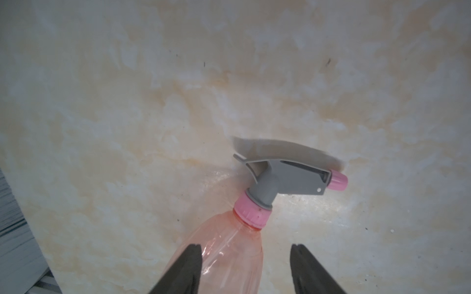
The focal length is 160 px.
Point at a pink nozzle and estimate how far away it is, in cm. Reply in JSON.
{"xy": [254, 214], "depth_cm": 13.3}
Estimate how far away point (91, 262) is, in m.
0.239
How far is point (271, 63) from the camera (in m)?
0.114
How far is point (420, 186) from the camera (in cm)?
13.5
